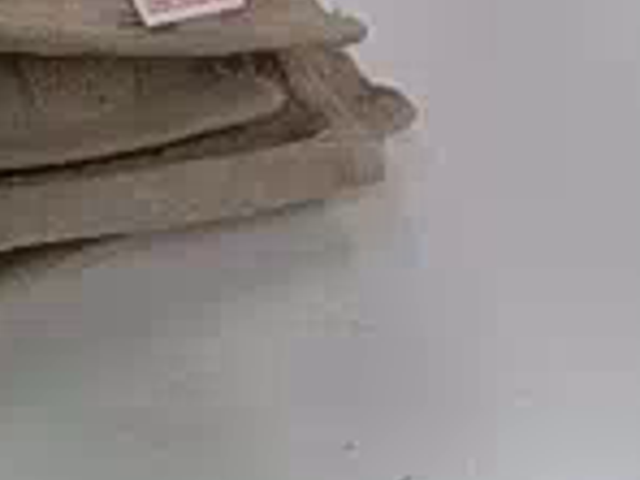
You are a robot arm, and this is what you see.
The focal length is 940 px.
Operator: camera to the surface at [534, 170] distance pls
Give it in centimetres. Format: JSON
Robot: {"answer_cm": 27.8}
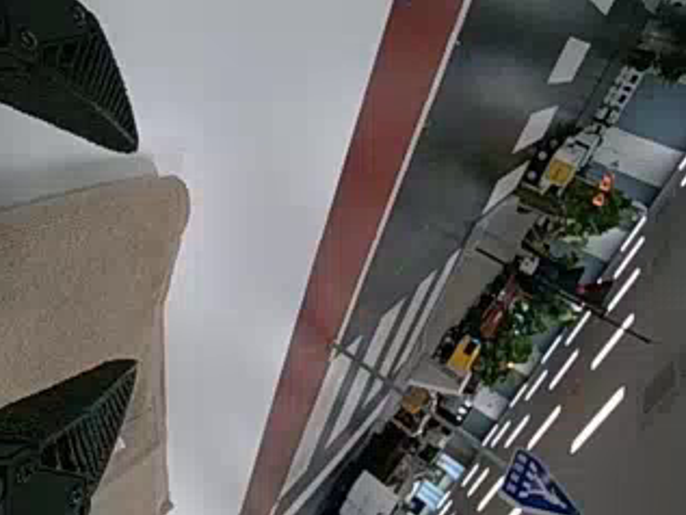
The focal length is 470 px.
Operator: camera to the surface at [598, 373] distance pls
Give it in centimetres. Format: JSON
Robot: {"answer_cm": 707.1}
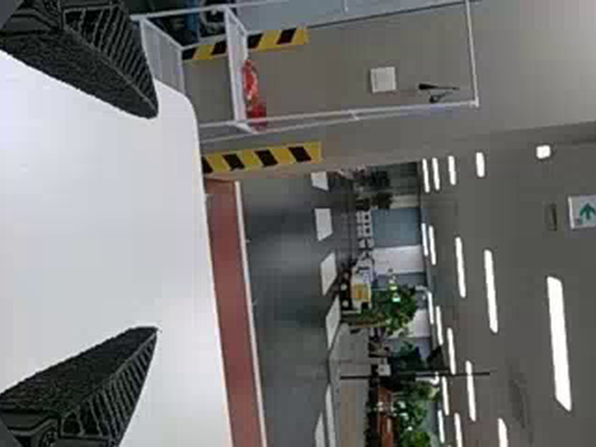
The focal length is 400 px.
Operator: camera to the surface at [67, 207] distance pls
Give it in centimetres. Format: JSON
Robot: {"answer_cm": 38.3}
